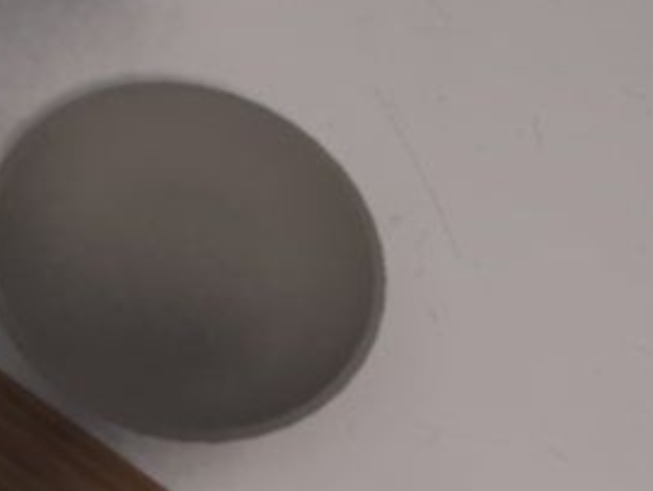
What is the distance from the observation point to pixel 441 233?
297 millimetres

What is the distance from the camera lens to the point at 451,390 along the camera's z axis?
0.273m

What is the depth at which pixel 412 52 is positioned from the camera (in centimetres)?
32.8

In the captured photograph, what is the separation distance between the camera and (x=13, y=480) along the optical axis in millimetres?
226

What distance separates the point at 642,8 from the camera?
0.369 metres

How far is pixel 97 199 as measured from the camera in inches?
10.40

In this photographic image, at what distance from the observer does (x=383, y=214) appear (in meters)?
0.295

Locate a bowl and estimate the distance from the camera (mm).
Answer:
(182, 262), 263 mm
